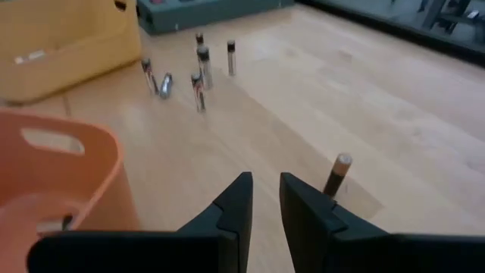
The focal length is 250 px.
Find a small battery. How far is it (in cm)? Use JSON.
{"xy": [195, 78], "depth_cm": 24.9}
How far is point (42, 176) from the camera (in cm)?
18.2
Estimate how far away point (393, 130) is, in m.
0.249
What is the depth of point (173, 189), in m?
0.202
